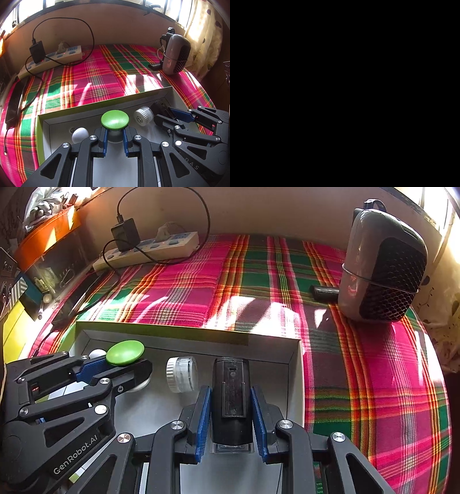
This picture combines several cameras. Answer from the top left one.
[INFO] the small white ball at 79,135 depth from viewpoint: 95 mm
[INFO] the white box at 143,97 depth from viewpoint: 144 mm
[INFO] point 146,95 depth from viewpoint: 141 mm
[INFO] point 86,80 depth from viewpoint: 191 mm
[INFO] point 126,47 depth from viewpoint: 345 mm
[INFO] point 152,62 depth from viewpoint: 287 mm
